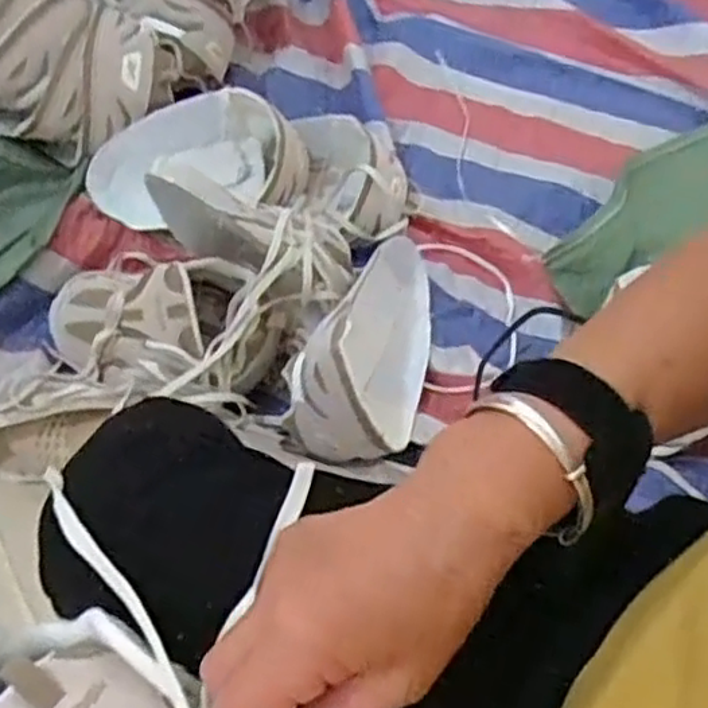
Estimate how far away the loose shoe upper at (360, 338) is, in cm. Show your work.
Opposite edges: (392, 236), (338, 462)
True size: about 22.7 cm
Apparent size = sqrt((392 - 338)^2 + (462 - 236)^2) = 232 px
Focal length: about 830 px
Depth = focal length * true size / apparent size = 830 * 22.7 / 232 = 81.2 cm
